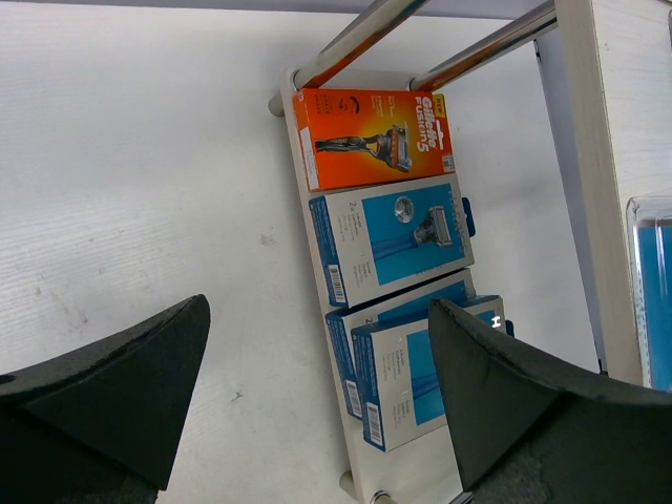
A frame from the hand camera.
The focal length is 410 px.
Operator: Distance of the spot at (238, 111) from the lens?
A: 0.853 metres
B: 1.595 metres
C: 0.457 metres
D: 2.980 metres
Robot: C: 0.457 metres
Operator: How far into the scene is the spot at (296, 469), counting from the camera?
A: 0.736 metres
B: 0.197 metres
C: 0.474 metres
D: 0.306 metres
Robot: C: 0.474 metres
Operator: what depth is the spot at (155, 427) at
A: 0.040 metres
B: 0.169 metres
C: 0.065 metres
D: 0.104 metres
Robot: D: 0.104 metres
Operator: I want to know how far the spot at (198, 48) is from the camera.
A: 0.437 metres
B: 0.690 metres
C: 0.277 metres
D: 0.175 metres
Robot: A: 0.437 metres
